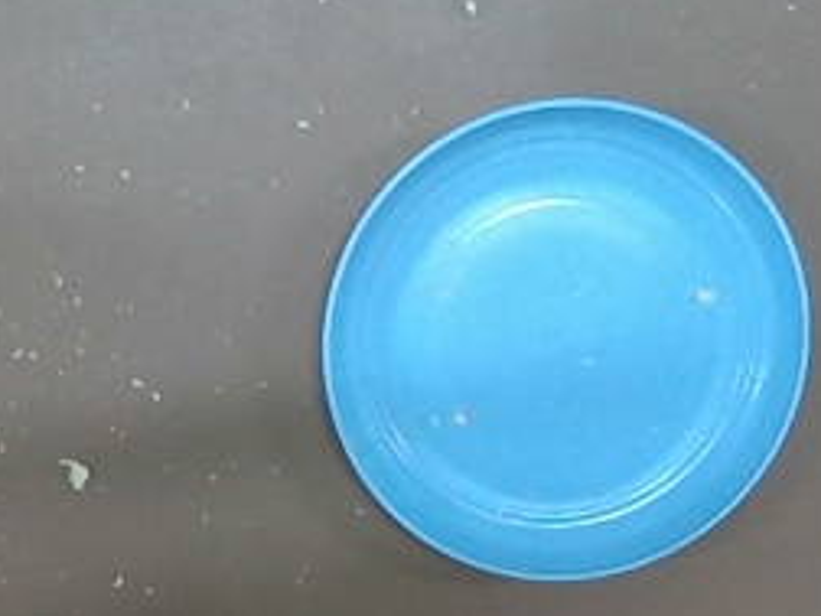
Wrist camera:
Q: If you covered the right half of this photo with your hand, would most of the blue plate located at x=565, y=330 still be visible?
A: no
Q: If the blue plate located at x=565, y=330 were pushed directly toward the centre of the photo, which way would it move in the image, left or right?
A: left
